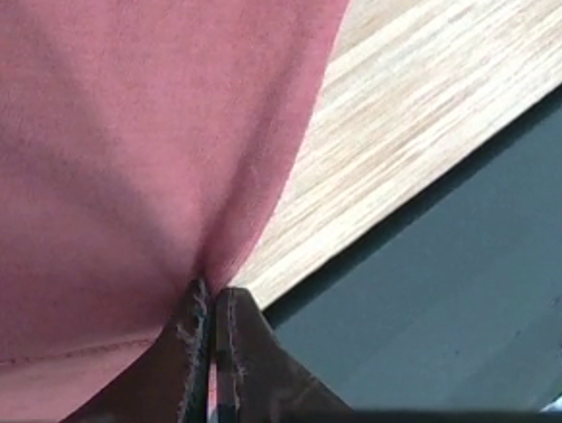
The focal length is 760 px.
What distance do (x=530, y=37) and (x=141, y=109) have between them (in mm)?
95

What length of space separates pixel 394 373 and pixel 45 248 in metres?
0.105

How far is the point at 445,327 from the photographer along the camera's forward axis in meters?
0.201

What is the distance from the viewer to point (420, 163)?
0.172 meters

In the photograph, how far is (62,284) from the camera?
5.24 inches

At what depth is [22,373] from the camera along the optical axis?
138 millimetres

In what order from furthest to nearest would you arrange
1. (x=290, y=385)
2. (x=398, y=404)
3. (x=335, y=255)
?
(x=398, y=404), (x=335, y=255), (x=290, y=385)

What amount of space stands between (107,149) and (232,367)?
46 millimetres

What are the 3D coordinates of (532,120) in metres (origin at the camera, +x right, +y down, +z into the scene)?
(0.061, -0.022, 0.187)

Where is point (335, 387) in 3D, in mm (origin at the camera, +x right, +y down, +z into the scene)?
(13, 43, 187)

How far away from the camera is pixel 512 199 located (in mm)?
194

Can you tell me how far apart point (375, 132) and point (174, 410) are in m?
0.090

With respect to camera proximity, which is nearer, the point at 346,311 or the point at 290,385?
the point at 290,385

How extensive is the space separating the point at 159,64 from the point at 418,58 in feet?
0.192

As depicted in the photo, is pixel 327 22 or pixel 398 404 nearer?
pixel 327 22

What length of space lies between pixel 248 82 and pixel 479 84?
62 mm

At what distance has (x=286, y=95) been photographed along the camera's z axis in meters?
0.140

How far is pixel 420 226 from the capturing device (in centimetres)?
17.9

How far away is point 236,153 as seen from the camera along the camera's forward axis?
14.1 centimetres

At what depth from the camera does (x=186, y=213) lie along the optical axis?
139 millimetres

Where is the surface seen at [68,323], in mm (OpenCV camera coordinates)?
(-39, 21, 138)

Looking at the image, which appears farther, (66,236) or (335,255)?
(335,255)

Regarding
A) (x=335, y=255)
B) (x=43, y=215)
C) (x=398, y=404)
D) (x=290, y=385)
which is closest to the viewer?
(x=290, y=385)
